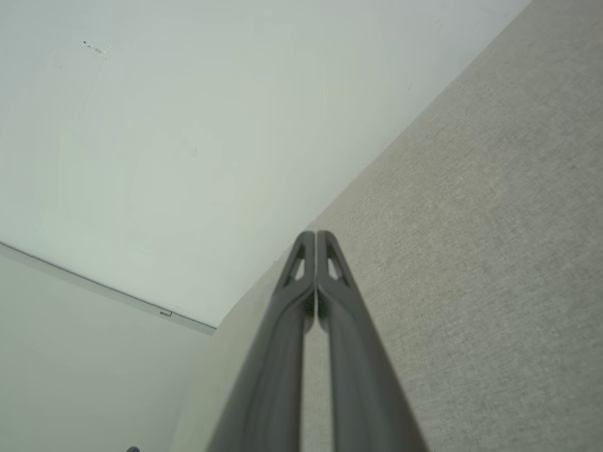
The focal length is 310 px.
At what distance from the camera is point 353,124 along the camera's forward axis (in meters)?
0.619

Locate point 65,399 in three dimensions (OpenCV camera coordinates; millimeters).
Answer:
(-667, 491, 868)

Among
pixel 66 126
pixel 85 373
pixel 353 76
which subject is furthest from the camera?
pixel 85 373

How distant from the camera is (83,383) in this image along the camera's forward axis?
0.910 m

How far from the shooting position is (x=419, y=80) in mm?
554

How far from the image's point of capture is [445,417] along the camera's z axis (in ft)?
0.592

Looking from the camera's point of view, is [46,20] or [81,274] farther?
[81,274]

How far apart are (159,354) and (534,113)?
1191mm

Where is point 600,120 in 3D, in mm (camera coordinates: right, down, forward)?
(188, -67, 180)

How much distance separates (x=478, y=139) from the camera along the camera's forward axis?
0.269m

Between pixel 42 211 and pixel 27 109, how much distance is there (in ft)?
1.049

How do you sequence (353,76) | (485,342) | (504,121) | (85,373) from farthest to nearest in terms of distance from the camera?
(85,373) > (353,76) > (504,121) > (485,342)

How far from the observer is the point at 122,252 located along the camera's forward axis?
0.959 m

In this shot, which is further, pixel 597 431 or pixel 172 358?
pixel 172 358

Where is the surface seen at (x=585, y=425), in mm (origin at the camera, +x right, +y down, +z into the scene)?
(127, 90, 128)

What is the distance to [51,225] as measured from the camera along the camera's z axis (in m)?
0.920

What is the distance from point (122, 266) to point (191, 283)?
0.743ft

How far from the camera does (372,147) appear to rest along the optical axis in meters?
0.643

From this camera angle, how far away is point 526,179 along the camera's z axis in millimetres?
206

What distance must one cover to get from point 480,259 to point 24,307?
1.203m

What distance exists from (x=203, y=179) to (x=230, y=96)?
21.5 centimetres

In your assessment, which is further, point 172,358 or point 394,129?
point 172,358

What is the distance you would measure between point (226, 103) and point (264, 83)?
9.3 centimetres
